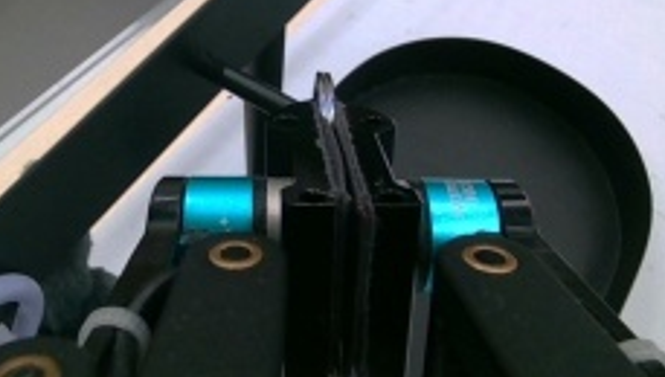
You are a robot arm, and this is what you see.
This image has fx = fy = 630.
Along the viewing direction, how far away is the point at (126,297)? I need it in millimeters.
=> 73 mm
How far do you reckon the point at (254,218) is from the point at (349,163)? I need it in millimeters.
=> 16 mm
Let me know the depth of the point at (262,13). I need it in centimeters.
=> 13.3 cm
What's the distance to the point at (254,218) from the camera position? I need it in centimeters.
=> 8.7 cm
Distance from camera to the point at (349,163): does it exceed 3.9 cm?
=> yes
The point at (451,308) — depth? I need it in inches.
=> 2.8 in
